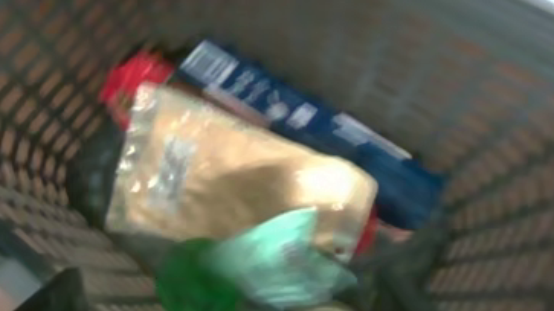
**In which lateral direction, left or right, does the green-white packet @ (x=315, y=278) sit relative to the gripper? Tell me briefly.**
right

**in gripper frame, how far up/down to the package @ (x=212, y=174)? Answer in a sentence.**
In the tool frame, the vertical correction needed to align with the package @ (x=212, y=174) is 170 millimetres down.

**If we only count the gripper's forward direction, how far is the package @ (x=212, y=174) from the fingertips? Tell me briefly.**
Still 319 millimetres.

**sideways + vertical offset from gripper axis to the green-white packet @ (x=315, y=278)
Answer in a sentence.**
It's 66 millimetres to the right and 213 millimetres down.

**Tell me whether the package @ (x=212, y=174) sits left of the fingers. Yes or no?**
yes

